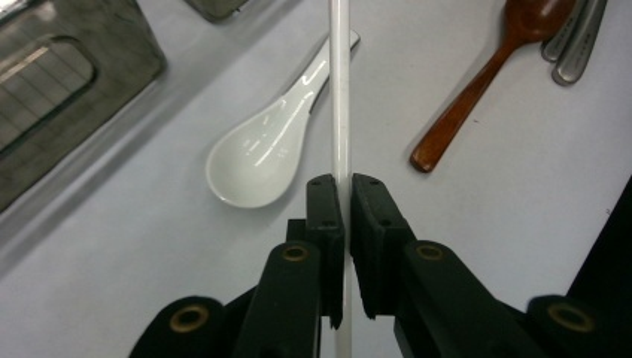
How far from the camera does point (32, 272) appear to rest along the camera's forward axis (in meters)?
0.15

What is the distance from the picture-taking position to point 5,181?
5.73 inches

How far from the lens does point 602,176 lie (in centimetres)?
20.7

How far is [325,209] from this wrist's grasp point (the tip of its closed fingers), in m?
0.03

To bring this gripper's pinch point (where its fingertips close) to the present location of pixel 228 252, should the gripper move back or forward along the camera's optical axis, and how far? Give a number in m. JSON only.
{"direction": "forward", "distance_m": 0.055}

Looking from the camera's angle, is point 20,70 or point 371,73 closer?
point 20,70

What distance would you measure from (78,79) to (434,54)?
0.20m

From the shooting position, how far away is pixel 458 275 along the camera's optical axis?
0.206 ft

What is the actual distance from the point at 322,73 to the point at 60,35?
0.413 ft

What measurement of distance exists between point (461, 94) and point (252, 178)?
0.14 m

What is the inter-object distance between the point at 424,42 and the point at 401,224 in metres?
0.18

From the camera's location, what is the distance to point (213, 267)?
0.17 metres

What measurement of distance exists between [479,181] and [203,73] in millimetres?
177

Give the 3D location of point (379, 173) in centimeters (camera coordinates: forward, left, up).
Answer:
(18.9, -3.7, 0.3)

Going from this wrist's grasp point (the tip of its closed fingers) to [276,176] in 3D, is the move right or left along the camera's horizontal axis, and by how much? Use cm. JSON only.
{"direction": "left", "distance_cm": 3.1}

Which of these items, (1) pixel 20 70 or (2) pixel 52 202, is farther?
(2) pixel 52 202

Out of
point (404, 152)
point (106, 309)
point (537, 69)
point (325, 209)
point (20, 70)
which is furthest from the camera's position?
point (537, 69)

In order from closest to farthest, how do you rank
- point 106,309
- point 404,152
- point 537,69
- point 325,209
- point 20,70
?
point 325,209
point 20,70
point 106,309
point 404,152
point 537,69

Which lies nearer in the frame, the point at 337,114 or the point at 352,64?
the point at 337,114

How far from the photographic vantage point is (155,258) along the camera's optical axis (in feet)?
0.54

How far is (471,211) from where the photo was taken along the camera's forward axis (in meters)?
0.19

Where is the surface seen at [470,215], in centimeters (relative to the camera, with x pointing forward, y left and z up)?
(19.1, -9.1, -2.1)

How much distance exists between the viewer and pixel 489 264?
18.5 cm

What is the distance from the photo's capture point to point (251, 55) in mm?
196

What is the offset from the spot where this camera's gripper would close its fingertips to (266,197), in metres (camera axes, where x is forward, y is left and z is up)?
(0.048, 0.034, -0.002)

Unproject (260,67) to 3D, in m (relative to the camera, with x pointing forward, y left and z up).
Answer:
(0.195, 0.034, 0.067)

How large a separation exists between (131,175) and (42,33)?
7.5 centimetres
